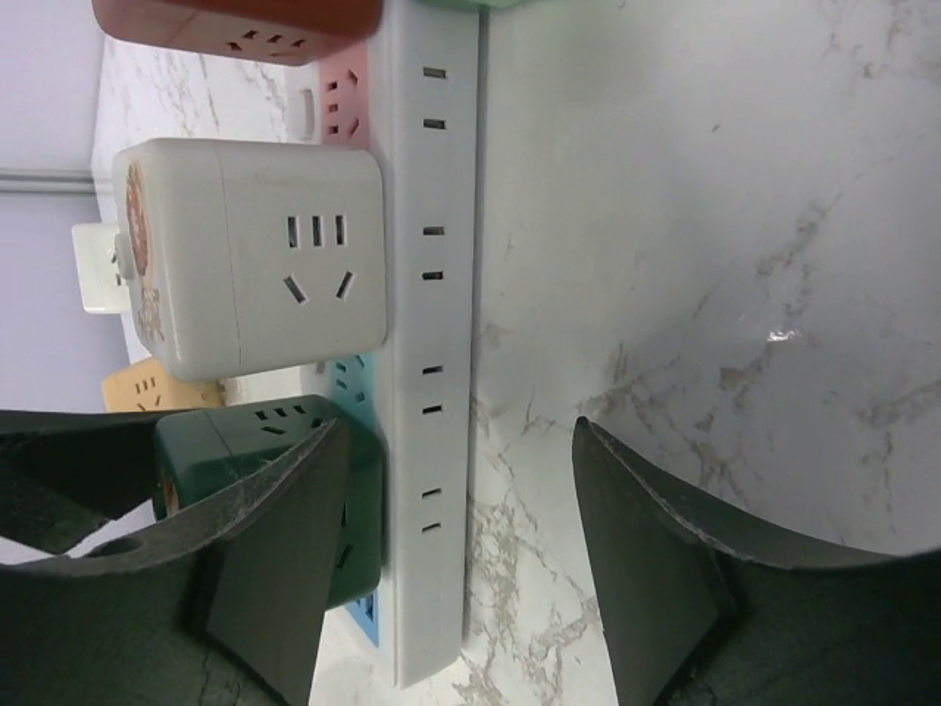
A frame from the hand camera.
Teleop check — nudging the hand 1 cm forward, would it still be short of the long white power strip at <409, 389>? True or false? true
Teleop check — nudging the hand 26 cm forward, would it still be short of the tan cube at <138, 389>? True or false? false
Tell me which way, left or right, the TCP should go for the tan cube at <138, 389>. left
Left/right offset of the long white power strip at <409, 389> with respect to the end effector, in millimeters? left: 15 mm
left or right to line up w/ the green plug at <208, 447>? left
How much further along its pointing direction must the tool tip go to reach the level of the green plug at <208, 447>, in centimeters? 0.7 cm
